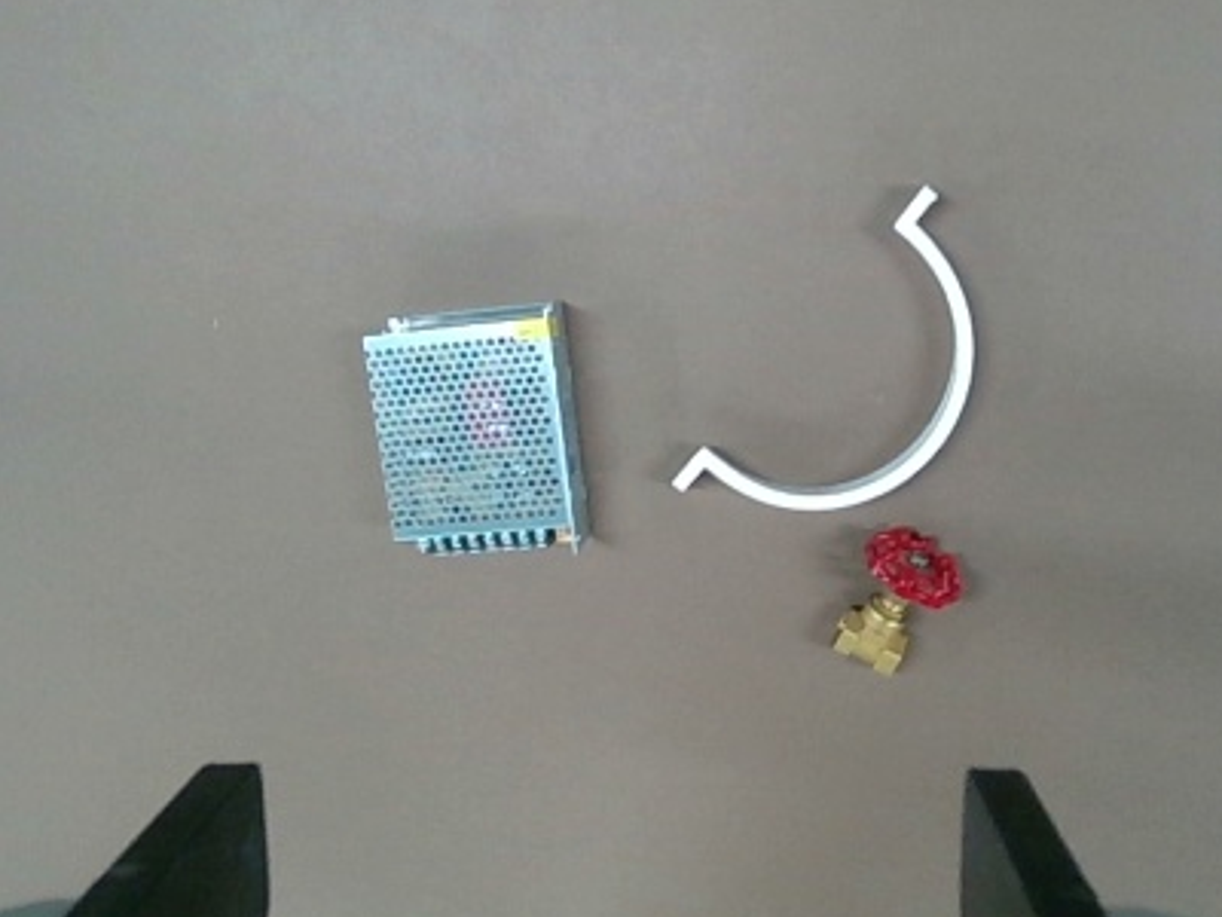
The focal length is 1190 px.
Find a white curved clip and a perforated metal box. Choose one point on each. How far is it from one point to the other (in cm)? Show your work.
White curved clip: at (795, 496), depth ≈ 60.8 cm
Perforated metal box: at (471, 386), depth ≈ 60.7 cm
Difference in the image plane ≈ 17.5 cm
Depth difference = 60.8 - 60.7 = 0.1 cm
Total distance = sqrt(difference in the image plane^2 + depth difference^2) = sqrt(17.5^2 + 0.1^2) = 17.5 cm
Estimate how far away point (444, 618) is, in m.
0.664
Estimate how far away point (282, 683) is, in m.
0.682
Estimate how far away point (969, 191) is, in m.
0.595
